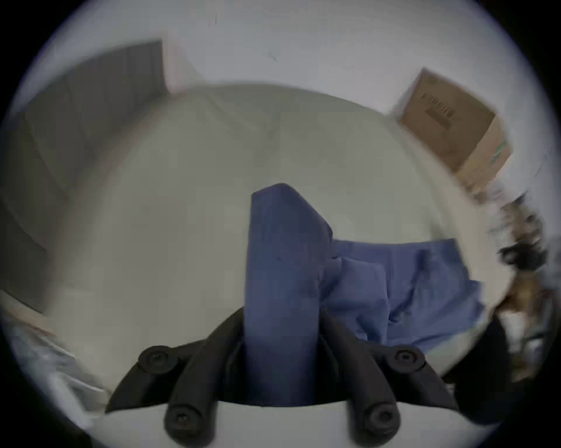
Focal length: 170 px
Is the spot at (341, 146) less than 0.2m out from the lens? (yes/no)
No

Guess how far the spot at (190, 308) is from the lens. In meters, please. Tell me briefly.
Roughly 0.168m from the viewpoint.

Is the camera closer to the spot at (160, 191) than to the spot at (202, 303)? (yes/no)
No

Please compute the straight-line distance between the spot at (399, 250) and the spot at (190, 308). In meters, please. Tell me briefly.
That's roughly 0.322m.

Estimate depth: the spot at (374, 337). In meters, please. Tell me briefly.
0.154m, roughly.

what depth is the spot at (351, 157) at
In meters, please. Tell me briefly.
The spot at (351, 157) sits about 0.374m away.

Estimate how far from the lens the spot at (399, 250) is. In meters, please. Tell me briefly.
Close to 0.233m.

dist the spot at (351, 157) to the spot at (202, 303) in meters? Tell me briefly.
roughly 0.431m

